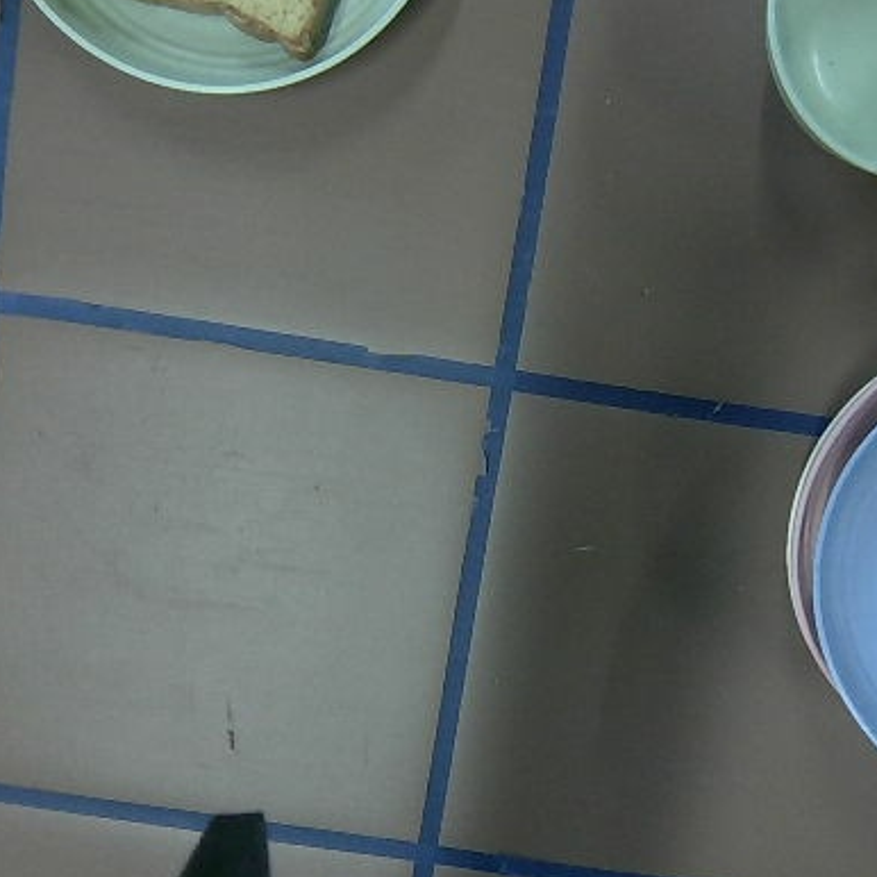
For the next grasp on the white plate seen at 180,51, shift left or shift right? left
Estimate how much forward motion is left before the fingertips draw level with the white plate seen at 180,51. 12.8in
